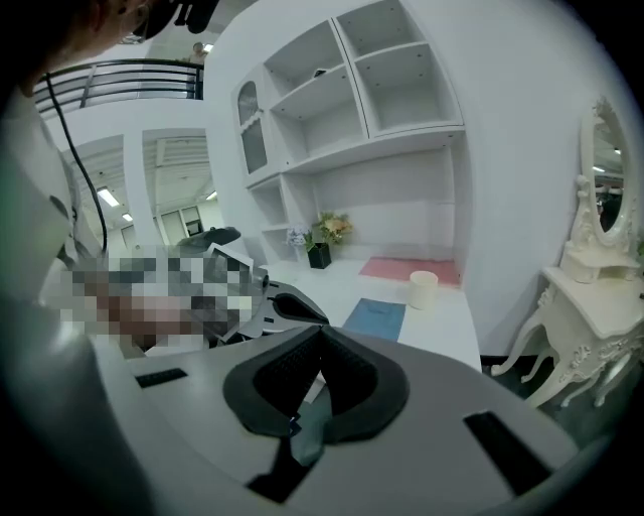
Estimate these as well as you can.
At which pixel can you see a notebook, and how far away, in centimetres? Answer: (376, 318), 39.1 cm
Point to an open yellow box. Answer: Can't see any open yellow box
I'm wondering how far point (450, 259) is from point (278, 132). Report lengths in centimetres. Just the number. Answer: 97.5
